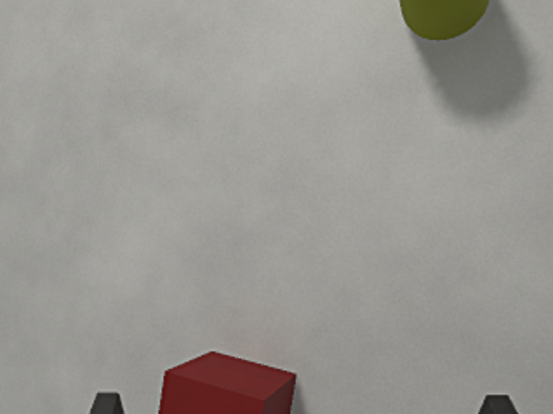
more distant of the spot at pixel <350, 265> / the spot at pixel <190, 61>: the spot at pixel <190, 61>
depth to the spot at pixel <181, 93>: 0.214 m
the spot at pixel <277, 26> farther than the spot at pixel <169, 387> by: 0.038 m
viewer distance to the spot at pixel <146, 251>: 0.213 m
the spot at pixel <491, 21> depth value: 0.177 m
range the spot at pixel <181, 93> to the spot at pixel <491, 21>: 0.119 m
